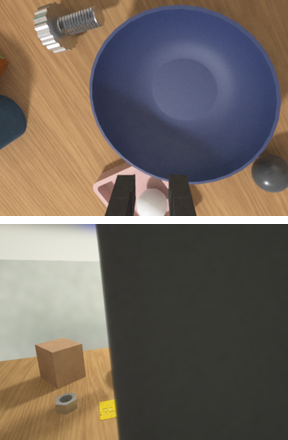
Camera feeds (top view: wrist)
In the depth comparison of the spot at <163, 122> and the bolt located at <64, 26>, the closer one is the bolt located at <64, 26>.
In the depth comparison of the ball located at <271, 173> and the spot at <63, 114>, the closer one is the ball located at <271, 173>.
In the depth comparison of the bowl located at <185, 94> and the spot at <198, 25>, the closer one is the spot at <198, 25>.
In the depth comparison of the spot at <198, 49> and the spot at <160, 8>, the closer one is the spot at <160, 8>.
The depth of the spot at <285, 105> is 24.4 centimetres.
